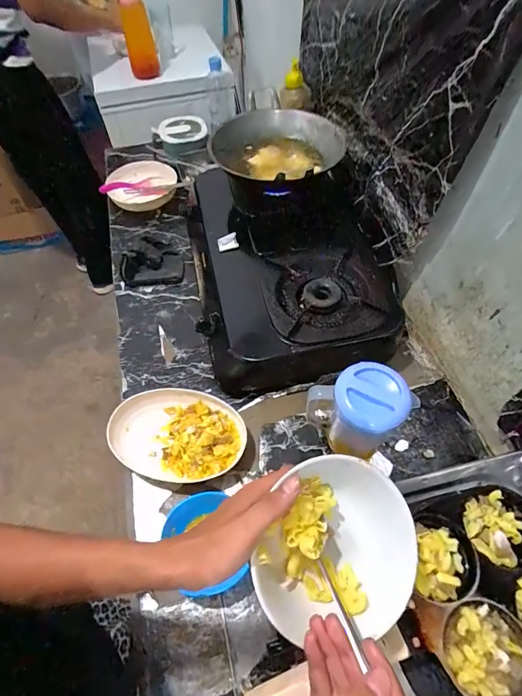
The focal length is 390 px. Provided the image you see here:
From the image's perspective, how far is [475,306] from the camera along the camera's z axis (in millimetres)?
620

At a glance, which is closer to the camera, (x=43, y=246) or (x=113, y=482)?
(x=113, y=482)

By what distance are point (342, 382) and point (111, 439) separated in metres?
0.41

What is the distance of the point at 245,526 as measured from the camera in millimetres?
309

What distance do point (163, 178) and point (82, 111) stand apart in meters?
1.06

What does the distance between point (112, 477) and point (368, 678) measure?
60.42 inches

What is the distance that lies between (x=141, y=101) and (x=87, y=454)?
139.6 cm

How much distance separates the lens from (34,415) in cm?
179.9

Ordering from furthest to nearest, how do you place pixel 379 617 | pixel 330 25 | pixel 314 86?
pixel 314 86 > pixel 330 25 > pixel 379 617

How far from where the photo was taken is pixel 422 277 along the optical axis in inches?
29.46

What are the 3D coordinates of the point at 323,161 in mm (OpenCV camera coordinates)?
(142, -423, 886)

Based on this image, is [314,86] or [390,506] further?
[314,86]

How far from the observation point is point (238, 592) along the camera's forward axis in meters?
0.56

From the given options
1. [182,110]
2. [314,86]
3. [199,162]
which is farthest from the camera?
[182,110]

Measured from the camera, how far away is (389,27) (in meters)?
0.66

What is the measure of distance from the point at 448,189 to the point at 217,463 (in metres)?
0.56

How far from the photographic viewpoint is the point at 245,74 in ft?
6.29

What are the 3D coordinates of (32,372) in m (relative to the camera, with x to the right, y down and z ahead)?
(-1.089, 0.118, 1.857)

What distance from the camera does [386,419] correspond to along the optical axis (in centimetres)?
51.6

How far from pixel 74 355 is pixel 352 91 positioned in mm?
1647

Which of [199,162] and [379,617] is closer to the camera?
[379,617]

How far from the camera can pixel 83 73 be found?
173.2 centimetres

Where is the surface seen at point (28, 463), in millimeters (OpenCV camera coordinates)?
(-952, 473, 1589)
